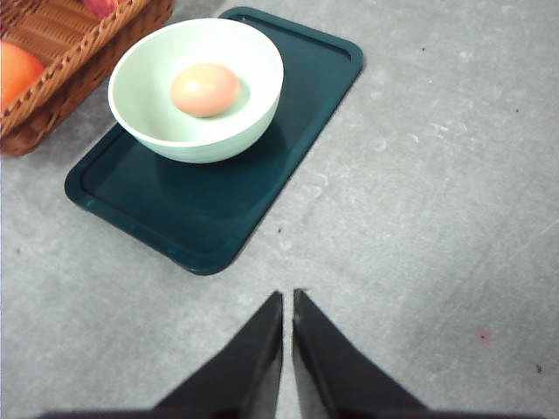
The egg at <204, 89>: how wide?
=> Around 5.8 cm
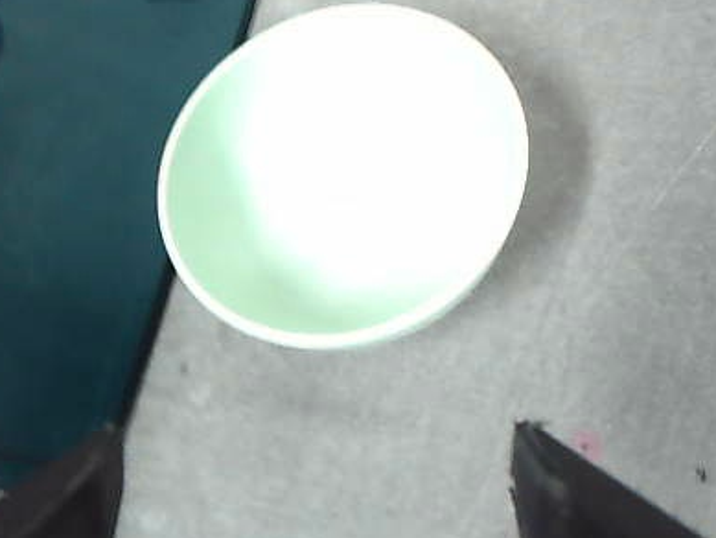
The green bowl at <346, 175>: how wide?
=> Around 13.7 cm
